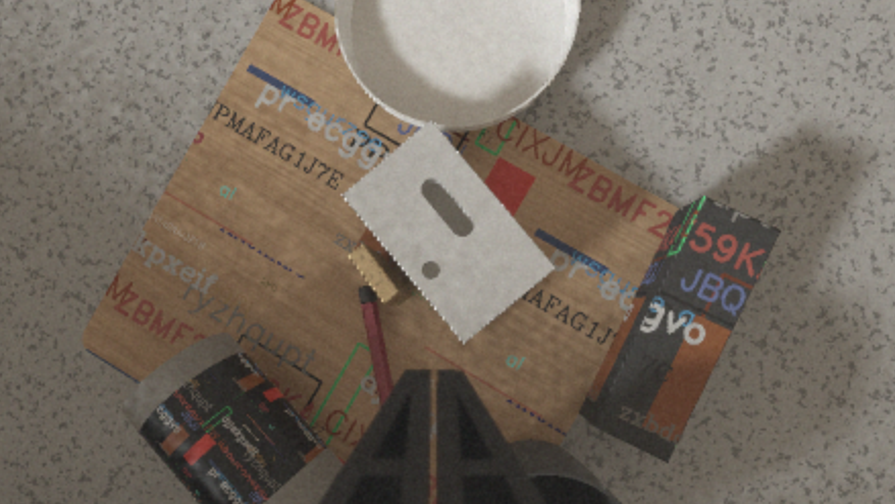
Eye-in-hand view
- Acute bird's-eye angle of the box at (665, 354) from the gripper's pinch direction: 65 degrees
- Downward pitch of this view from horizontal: 82 degrees
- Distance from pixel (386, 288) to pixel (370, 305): 0.046 meters
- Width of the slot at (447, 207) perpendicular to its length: 0.012 meters
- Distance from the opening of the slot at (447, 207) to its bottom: 0.011 meters
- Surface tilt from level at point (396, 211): 0 degrees
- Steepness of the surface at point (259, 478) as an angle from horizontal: 20 degrees
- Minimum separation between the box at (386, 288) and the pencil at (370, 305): 0.005 meters
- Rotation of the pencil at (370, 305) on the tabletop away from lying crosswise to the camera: 79 degrees
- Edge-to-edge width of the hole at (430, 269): 0.010 meters
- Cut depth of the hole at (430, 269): 0.005 meters
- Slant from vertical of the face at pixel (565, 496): 90 degrees
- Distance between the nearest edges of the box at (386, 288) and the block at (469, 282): 0.007 meters
